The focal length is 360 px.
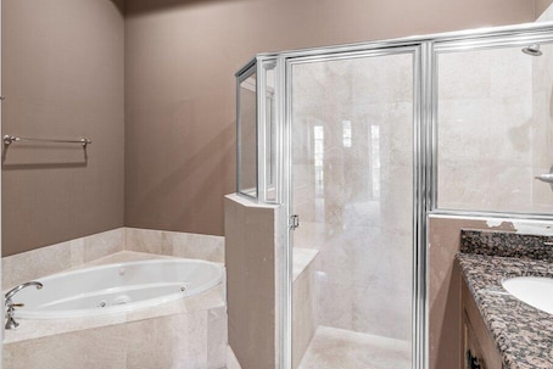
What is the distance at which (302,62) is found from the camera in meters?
1.85

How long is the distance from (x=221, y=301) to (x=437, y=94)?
1704mm

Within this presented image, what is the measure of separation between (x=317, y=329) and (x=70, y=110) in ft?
7.77

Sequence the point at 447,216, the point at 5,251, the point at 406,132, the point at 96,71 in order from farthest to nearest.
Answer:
the point at 96,71 > the point at 5,251 > the point at 406,132 > the point at 447,216

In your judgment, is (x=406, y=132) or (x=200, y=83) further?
(x=200, y=83)

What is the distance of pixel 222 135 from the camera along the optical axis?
2869mm

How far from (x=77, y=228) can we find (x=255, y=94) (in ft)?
5.99

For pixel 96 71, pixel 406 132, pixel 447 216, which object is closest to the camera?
pixel 447 216

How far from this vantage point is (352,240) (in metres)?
2.25

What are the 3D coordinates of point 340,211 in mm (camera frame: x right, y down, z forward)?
(400, 161, 2258)

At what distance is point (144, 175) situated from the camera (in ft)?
10.3

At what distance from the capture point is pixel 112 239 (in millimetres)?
3106

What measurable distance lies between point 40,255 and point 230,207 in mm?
1430

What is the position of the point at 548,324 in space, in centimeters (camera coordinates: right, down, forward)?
(66, 33, 89)

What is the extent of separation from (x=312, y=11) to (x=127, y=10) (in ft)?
5.63

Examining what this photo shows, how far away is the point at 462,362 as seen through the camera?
1.52m

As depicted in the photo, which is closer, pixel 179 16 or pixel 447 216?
pixel 447 216

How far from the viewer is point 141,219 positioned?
3.18m

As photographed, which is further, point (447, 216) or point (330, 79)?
point (330, 79)

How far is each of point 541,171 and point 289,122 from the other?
1.20m

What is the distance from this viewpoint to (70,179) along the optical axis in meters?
2.75

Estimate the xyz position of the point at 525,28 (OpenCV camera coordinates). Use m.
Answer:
(1.03, -0.65, 1.44)

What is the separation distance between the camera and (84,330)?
6.40 feet
